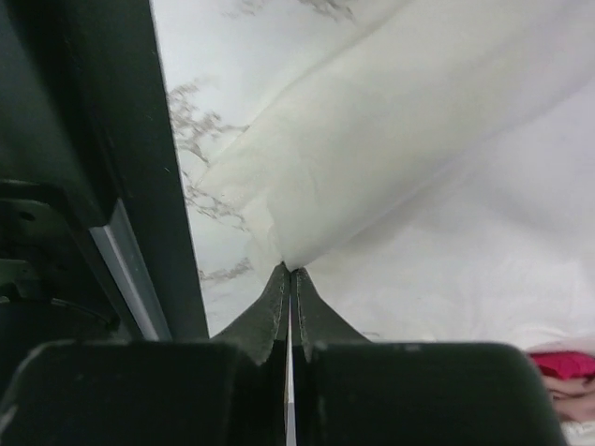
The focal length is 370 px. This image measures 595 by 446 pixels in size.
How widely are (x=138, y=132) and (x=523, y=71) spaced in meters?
0.14

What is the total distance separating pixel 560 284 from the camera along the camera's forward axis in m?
0.21

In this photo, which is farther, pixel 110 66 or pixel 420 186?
pixel 420 186

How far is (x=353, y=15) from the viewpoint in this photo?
0.10 m

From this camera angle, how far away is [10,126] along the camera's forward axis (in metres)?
0.13

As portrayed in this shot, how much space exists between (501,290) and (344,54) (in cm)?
17.9

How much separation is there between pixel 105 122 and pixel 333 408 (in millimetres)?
140

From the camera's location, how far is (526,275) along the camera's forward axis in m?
0.21

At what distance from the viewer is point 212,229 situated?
17.8 cm

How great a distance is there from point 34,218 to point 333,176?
0.440 ft

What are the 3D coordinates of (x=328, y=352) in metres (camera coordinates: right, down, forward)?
(0.003, 0.012, 0.035)

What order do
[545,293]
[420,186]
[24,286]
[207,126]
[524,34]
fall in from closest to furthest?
[524,34] < [207,126] < [420,186] < [24,286] < [545,293]

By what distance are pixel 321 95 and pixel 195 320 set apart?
20.3cm

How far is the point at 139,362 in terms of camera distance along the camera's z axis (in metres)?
0.03

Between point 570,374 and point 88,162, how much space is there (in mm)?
366

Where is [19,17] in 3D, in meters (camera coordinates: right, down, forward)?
(-0.080, -0.059, 0.104)

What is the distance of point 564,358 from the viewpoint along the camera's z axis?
0.29 m

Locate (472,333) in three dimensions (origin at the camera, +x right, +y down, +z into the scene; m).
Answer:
(0.123, 0.077, 0.256)

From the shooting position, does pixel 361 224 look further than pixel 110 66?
Yes

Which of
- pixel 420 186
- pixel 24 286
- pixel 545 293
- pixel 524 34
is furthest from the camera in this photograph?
pixel 545 293

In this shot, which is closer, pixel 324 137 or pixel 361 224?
pixel 324 137

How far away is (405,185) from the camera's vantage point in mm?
152

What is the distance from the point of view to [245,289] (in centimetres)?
22.2
